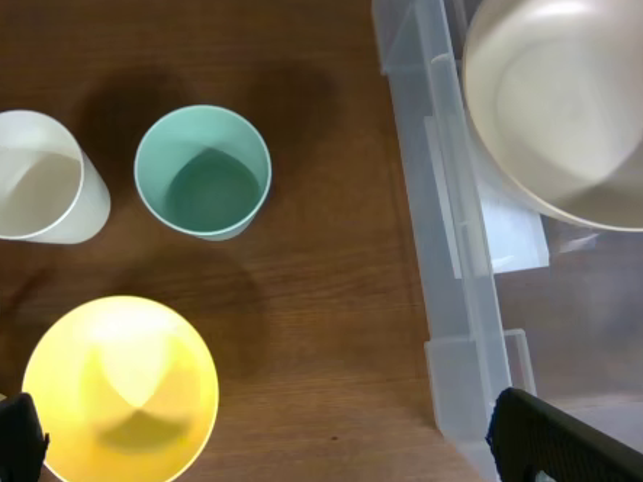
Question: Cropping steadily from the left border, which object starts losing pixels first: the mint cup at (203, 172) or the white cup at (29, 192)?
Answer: the white cup

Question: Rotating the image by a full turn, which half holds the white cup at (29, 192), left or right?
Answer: left

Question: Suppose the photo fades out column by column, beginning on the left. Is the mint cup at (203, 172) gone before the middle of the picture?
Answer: yes

